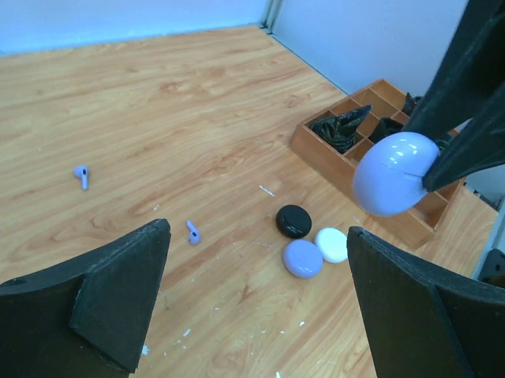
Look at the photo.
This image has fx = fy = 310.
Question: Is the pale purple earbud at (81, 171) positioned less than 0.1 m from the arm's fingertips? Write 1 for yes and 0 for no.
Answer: 0

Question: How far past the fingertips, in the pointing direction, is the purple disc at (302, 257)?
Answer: 0.098 m

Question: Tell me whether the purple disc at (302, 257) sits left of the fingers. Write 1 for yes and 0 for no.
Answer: 0

